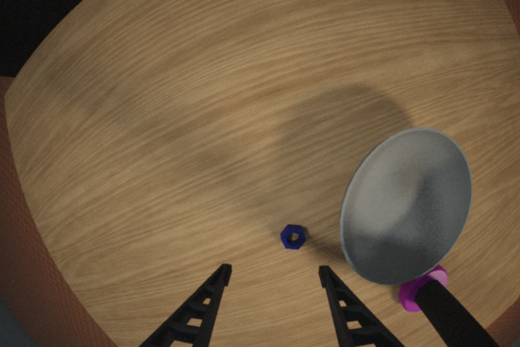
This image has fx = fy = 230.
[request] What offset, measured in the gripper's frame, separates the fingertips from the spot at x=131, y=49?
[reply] Left 7.1 inches, up 7.8 inches, forward 4.5 inches.
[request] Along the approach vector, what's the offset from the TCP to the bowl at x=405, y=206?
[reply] 4.5 inches.
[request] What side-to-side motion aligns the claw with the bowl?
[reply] Right 6.4 inches.
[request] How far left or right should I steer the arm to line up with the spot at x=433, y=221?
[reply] Right 8.1 inches.
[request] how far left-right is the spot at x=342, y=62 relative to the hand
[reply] Right 2.9 inches.
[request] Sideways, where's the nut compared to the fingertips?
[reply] Right 0.9 inches.
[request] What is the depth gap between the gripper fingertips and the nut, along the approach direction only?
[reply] 4.2 inches.
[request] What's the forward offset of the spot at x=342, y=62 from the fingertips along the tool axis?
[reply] 4.7 inches.
